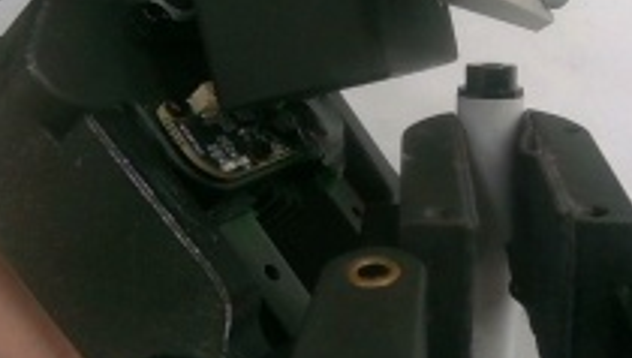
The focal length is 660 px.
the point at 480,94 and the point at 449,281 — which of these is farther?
the point at 480,94

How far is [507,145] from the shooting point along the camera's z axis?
99 millimetres

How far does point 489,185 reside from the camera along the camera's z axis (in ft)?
0.33

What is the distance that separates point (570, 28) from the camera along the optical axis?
248 mm

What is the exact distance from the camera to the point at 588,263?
0.235 ft

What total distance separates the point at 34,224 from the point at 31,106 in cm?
1.7

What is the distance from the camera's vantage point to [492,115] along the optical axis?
9.8 centimetres

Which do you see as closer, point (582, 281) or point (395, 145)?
point (582, 281)

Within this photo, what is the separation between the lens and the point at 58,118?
0.10 m

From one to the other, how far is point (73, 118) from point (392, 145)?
181 mm

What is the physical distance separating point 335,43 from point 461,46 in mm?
179

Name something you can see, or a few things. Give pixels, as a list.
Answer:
- slim white plastic marker pen [486,224]

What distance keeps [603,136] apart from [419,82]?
8.2 centimetres

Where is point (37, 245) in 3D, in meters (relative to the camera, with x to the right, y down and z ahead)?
(-0.039, 0.009, 0.103)

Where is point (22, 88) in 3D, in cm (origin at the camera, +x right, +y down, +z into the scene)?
(-4.0, -1.3, 9.9)

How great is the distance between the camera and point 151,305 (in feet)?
0.32

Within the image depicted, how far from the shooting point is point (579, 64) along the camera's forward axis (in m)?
0.24
